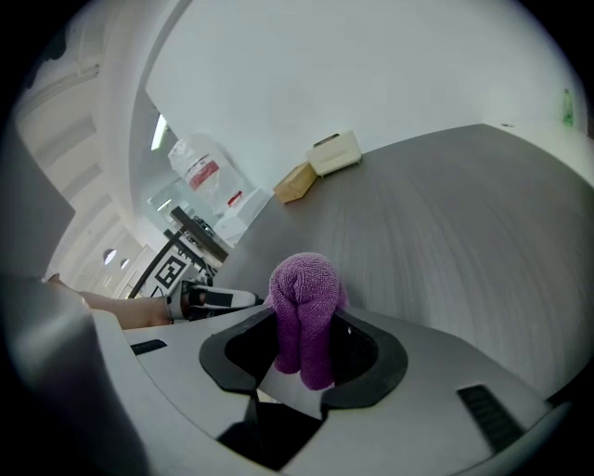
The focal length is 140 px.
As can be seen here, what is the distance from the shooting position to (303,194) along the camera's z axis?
1.827 ft

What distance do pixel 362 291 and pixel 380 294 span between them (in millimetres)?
26

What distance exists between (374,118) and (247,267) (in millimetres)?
756

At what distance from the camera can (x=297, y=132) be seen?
581 millimetres

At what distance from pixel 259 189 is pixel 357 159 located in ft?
1.902

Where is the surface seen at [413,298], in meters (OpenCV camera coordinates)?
(0.135, 0.079, 0.135)

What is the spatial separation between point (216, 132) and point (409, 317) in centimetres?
106.7

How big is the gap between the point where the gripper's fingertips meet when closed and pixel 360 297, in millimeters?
117

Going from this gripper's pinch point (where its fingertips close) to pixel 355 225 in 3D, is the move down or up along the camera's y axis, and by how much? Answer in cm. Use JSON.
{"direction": "up", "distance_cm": 7.1}

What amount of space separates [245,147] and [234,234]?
1.644 ft

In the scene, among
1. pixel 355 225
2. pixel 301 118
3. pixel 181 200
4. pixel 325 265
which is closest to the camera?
pixel 325 265

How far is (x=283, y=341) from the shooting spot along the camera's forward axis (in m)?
0.087

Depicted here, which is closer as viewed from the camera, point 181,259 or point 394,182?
point 181,259

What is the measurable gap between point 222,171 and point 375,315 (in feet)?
2.699

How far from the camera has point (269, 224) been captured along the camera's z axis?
1.761 ft

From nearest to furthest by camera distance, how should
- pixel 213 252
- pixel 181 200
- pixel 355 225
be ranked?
pixel 355 225 < pixel 213 252 < pixel 181 200

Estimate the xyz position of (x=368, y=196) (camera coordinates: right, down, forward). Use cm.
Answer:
(16.7, -9.4, 32.4)

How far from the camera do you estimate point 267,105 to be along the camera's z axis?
50.8cm

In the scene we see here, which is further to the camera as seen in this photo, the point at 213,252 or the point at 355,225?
the point at 213,252

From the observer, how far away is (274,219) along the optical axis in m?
0.545

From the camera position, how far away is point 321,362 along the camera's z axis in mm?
82

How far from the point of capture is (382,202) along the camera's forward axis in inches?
11.12

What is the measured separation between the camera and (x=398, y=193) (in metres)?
0.273

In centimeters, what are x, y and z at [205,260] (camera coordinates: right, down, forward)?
(-158.5, 43.8, 200.5)

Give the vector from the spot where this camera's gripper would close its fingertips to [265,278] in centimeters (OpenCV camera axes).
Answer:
(-7.9, 5.2, 20.9)

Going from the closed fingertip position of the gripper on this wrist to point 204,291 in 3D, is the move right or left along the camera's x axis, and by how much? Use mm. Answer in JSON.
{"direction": "left", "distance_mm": 140}

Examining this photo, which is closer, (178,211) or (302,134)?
(302,134)
